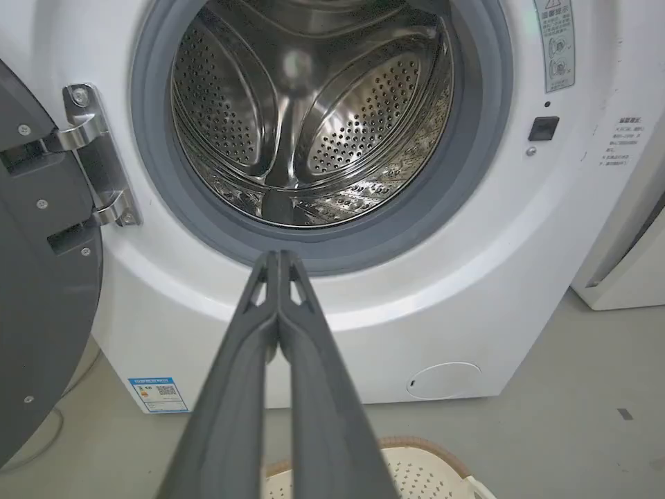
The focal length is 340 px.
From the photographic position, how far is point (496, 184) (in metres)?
0.37

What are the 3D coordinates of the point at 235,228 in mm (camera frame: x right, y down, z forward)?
(-119, -25, 403)

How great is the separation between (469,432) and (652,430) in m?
0.31

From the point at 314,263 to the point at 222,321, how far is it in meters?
0.14

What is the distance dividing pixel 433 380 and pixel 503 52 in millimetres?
454

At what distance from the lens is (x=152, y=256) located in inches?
14.43

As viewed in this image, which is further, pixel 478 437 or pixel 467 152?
pixel 478 437

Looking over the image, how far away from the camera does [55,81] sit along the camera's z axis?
242 mm

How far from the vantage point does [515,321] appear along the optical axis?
483 millimetres

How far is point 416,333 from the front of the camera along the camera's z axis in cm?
47.3

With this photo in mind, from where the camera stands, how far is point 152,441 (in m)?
0.54

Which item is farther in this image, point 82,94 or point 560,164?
point 560,164

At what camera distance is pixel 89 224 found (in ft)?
0.92

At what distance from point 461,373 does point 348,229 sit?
29.6cm

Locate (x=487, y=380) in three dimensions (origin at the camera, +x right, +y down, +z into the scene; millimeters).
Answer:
(243, 208, 577)

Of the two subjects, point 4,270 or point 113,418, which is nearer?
point 4,270

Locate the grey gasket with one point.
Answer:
(469, 167)

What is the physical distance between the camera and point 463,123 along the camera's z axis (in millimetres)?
350
